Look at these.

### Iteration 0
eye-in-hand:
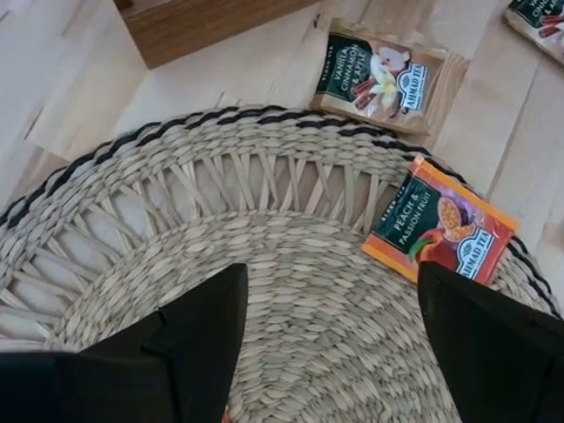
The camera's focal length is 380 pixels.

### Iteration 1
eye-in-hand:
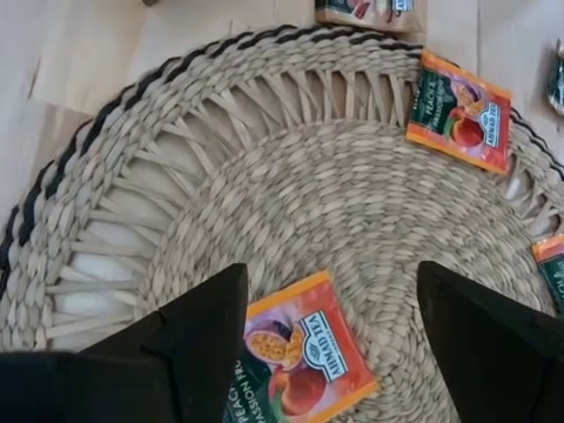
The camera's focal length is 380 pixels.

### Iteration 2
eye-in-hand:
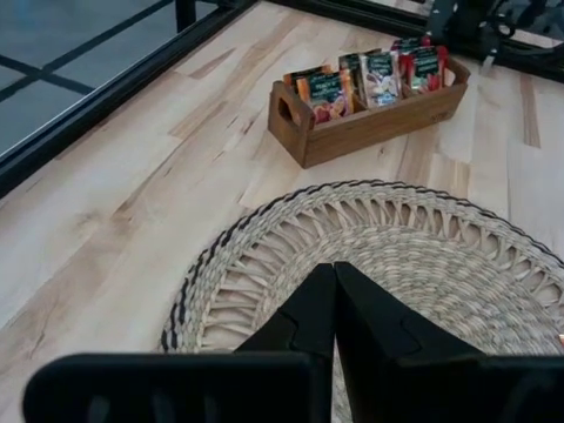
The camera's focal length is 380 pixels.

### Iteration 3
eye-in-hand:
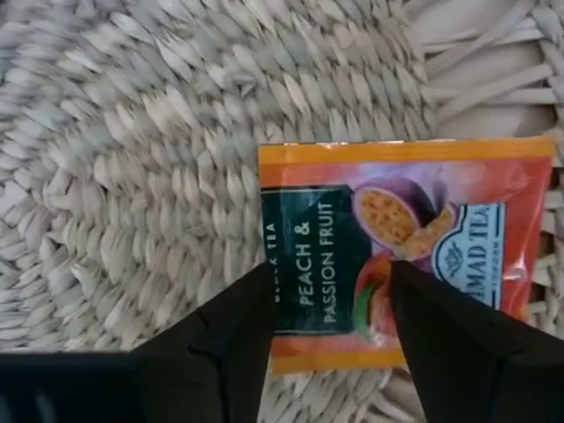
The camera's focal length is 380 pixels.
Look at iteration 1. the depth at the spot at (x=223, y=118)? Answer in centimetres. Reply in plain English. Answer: The camera is 20 cm from the spot at (x=223, y=118).
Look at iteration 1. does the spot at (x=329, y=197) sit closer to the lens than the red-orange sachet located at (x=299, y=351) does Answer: no
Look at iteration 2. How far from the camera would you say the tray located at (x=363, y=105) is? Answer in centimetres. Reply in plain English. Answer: The depth is 41 cm.
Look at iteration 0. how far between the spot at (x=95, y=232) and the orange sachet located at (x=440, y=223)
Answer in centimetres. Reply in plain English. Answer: It's about 19 cm.
